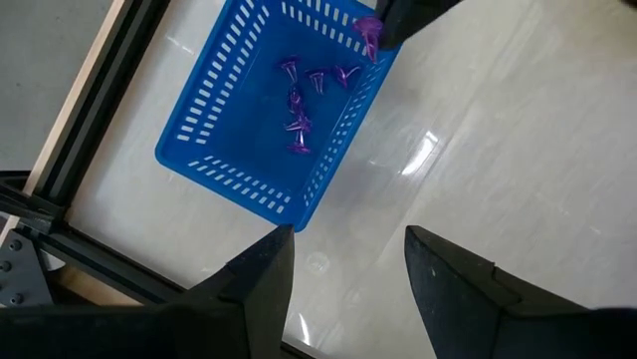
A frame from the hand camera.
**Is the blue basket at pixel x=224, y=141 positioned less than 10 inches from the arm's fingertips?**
yes

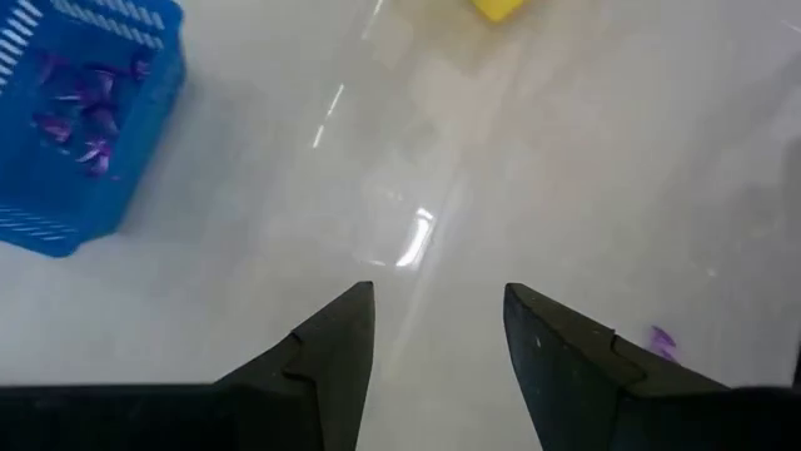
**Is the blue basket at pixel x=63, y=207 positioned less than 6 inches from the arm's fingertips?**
no

